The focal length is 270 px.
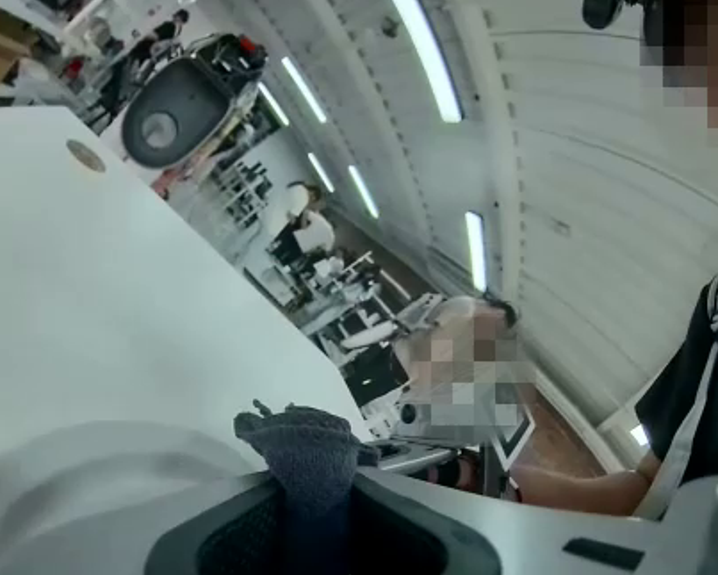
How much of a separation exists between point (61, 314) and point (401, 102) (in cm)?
430.3

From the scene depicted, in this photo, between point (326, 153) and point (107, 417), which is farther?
point (326, 153)

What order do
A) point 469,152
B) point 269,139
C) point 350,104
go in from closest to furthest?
point 469,152 < point 350,104 < point 269,139

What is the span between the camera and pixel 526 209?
2.848 m

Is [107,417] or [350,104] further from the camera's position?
[350,104]

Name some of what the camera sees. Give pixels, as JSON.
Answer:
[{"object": "plate", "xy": [56, 492]}, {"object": "cloth", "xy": [310, 502]}]

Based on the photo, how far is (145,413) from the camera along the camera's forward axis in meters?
0.119

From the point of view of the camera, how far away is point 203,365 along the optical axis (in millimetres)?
211

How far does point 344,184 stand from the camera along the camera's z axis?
6.030m

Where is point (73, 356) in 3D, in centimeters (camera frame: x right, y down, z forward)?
(-15.5, 3.3, 9.4)

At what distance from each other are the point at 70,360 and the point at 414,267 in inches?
223.22

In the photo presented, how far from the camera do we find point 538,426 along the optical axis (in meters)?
3.437

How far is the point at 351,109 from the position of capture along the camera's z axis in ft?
14.830

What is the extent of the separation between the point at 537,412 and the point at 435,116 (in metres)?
4.289

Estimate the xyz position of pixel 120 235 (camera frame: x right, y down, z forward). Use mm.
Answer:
(-226, -60, 201)

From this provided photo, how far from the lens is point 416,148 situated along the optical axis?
13.233 feet

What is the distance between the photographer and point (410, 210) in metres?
5.345

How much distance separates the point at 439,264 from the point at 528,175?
2694 mm
